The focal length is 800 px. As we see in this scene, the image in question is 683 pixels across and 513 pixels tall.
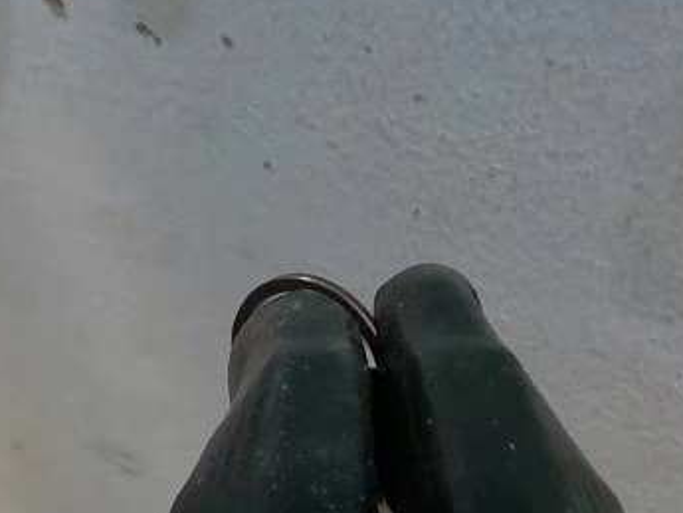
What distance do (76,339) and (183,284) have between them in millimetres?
79

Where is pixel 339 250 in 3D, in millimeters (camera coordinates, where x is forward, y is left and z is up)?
(216, 1, 2)

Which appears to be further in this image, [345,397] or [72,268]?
[72,268]

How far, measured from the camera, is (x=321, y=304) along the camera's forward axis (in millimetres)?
91

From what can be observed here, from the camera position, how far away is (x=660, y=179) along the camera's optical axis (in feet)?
0.527

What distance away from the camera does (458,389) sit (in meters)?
0.070

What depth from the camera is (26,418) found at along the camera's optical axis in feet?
1.216

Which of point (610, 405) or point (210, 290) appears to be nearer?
point (610, 405)

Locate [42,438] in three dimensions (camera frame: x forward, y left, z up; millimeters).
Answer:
(371, 144, -87)

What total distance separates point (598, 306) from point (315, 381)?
126 mm

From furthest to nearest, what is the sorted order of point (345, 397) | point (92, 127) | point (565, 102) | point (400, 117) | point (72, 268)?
point (72, 268) > point (92, 127) > point (400, 117) > point (565, 102) > point (345, 397)

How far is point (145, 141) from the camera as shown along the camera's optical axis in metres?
0.241

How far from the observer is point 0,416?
38.7cm

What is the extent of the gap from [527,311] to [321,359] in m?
0.126

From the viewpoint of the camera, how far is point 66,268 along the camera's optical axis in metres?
0.296

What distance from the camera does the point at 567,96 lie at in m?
0.163

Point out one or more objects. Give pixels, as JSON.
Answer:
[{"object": "thin metal key ring", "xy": [311, 286]}]

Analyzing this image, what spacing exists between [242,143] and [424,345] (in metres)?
0.151
